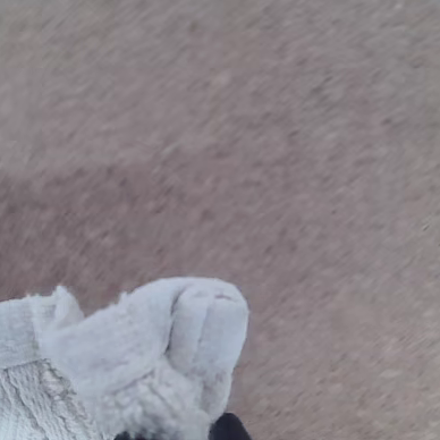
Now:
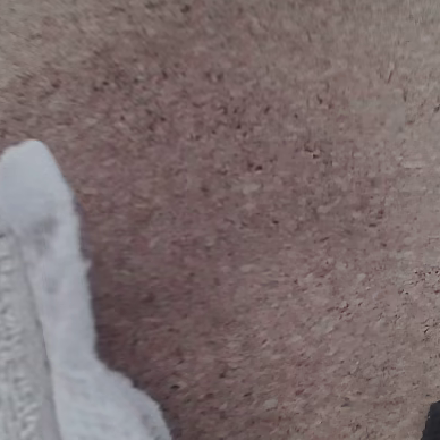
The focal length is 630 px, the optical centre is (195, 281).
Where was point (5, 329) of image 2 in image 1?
out of view
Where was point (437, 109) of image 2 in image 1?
out of view
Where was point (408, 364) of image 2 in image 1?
out of view
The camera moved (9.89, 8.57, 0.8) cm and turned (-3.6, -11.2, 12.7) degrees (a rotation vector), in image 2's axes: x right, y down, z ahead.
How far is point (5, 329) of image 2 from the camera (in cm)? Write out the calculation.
Match in image 1: out of view, so can't triangulate
Estimated depth ≈ 10.7 cm
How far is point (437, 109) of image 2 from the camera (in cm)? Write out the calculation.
Match in image 1: out of view, so can't triangulate
Estimated depth ≈ 10.3 cm
